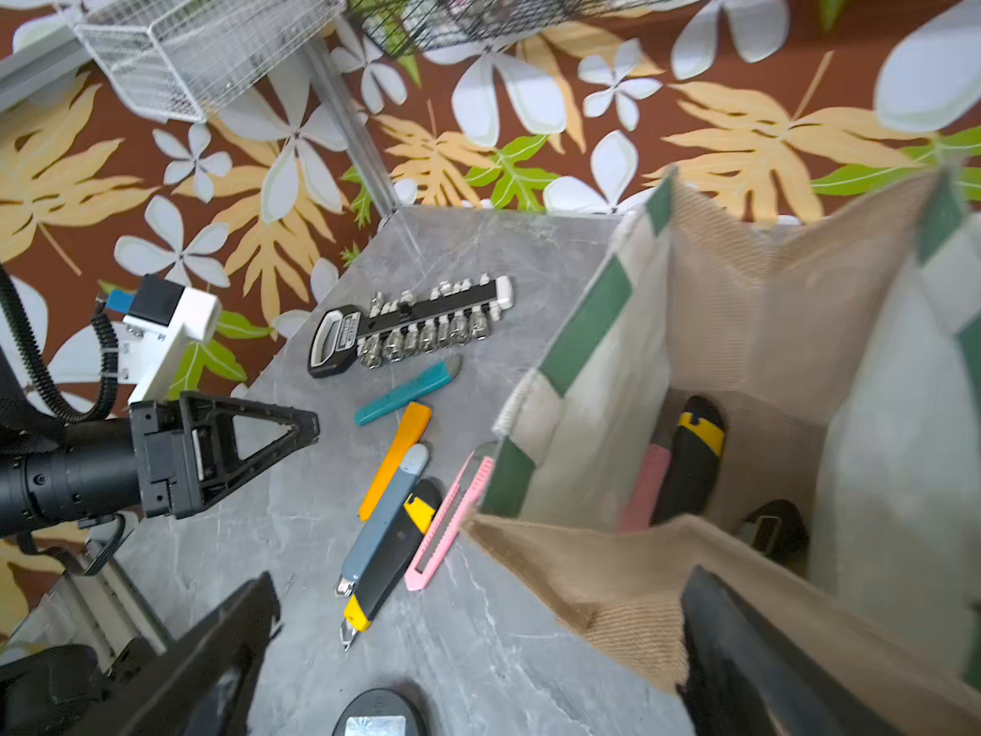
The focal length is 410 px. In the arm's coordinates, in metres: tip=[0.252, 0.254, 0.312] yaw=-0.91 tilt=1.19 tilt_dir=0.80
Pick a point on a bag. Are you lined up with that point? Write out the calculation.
Bag: at (645, 333)
Going straight down, the gripper lands at: (599, 701)
Gap right in the picture ≈ 0.082 m
Gap up in the picture ≈ 0.185 m
Picture right, in the arm's axes = (cos(yaw), sin(yaw)) = (cos(-0.91), sin(-0.91)) = (0.614, -0.790)
Picture up, in the arm's axes = (-sin(yaw), cos(yaw)) = (0.790, 0.614)
Move = gap right × picture right + gap up × picture up = 0.082 × (0.614, -0.790) + 0.185 × (0.790, 0.614) = (0.196, 0.049) m
Target = tip + move = (0.252, 0.254) + (0.196, 0.049) = (0.448, 0.303) m
Distance to move = √(0.196² + 0.049²) = 0.202 m
Lined up (within 0.02 m)? 0.202 ≥ 0.02, so no
